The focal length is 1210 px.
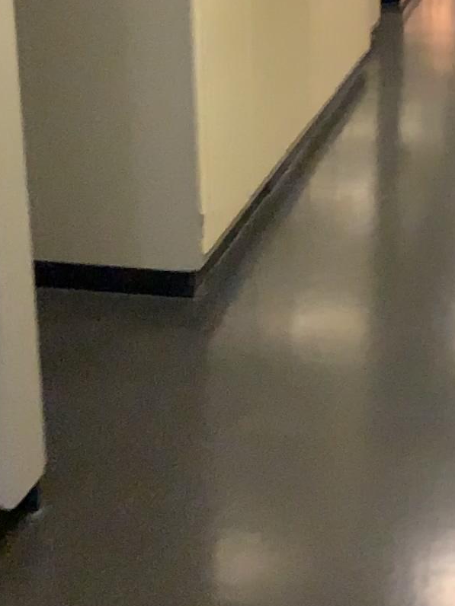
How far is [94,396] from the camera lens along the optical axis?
3179mm

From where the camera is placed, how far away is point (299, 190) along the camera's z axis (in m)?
4.79

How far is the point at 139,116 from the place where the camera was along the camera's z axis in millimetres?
3582

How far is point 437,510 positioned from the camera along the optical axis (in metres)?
2.65

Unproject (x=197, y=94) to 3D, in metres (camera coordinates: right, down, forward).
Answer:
(-0.09, -0.64, 3.67)

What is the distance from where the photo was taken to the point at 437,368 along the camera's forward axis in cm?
331

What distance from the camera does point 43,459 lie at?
286 cm

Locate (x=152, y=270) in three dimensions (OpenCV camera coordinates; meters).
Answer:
(-0.23, -0.10, 3.76)

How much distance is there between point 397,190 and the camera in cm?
475

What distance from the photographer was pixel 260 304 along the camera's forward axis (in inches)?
147

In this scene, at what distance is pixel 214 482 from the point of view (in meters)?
2.77
